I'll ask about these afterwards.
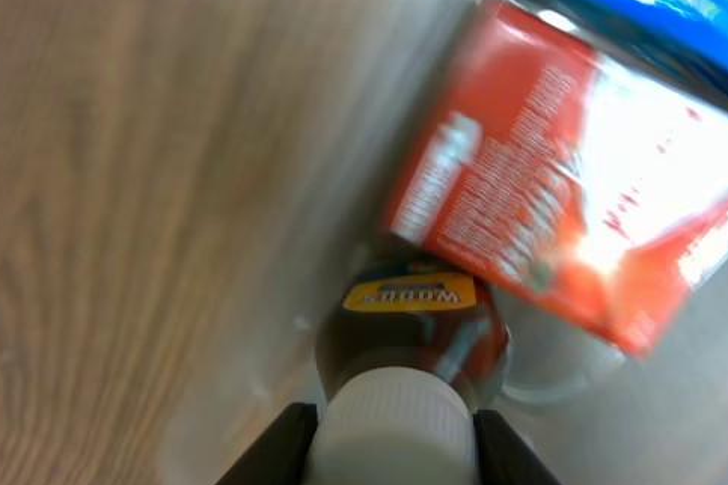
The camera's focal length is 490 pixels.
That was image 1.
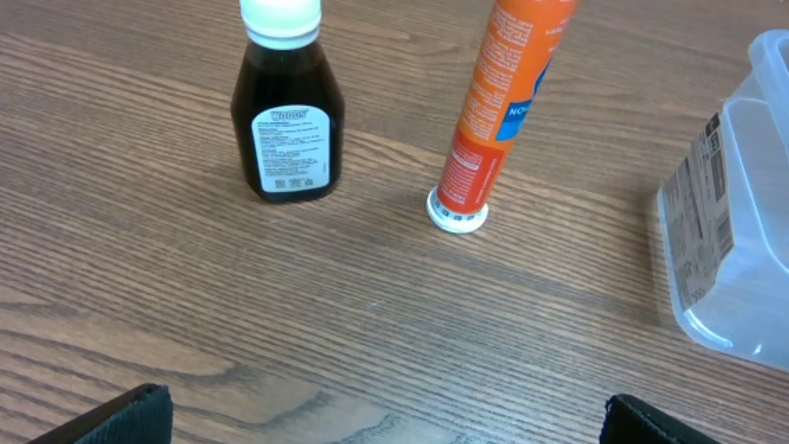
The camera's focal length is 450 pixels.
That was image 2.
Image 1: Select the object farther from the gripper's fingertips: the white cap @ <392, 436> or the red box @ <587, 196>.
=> the red box
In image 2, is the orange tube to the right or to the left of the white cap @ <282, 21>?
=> right
